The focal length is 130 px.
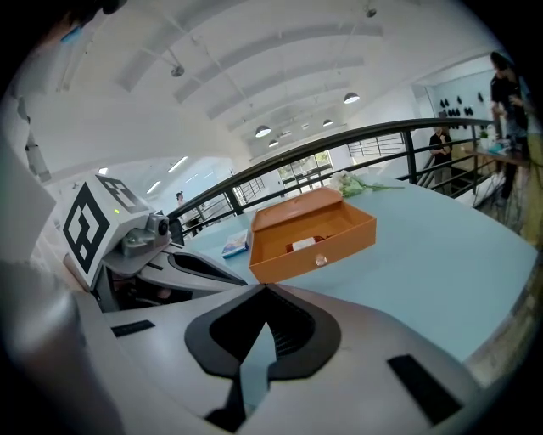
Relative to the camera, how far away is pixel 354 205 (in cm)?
36.8

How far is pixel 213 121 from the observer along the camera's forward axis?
10.038 feet

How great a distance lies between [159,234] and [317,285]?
230mm

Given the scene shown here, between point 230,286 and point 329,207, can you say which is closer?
point 230,286

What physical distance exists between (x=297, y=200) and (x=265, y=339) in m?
0.36

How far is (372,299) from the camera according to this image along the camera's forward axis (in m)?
0.13

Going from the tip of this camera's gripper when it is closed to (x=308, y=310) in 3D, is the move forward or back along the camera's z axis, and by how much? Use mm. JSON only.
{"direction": "back", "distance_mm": 45}

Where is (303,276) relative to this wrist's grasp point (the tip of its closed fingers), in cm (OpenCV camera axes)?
(6.6, 4.9, 11.0)

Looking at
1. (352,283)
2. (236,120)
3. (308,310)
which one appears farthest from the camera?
(236,120)

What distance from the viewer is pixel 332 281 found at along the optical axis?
0.18 meters

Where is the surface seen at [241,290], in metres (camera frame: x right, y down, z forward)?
(-0.022, 0.053, 0.088)

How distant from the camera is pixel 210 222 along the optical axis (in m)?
1.03

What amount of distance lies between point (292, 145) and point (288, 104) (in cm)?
147.2

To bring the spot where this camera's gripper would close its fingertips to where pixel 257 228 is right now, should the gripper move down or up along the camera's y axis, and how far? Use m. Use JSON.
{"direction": "up", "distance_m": 0.030}

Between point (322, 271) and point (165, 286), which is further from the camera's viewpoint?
point (322, 271)

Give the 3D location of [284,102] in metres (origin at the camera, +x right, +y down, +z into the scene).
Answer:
(0.408, -3.493, 2.981)

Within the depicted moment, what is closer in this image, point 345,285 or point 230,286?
point 230,286

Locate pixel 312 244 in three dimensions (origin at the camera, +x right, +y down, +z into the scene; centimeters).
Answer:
(7.3, 4.2, 21.5)

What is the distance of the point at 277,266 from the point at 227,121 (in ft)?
14.57

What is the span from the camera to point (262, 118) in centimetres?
337.8

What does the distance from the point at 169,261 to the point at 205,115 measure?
4.31m

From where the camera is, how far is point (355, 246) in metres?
0.20

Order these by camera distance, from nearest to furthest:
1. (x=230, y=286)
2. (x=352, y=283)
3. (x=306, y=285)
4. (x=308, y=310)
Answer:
(x=308, y=310) → (x=230, y=286) → (x=352, y=283) → (x=306, y=285)

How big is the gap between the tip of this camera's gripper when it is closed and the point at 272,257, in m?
0.20

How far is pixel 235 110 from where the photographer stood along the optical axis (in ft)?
9.48

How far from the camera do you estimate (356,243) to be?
0.20m

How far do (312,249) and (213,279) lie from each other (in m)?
0.15
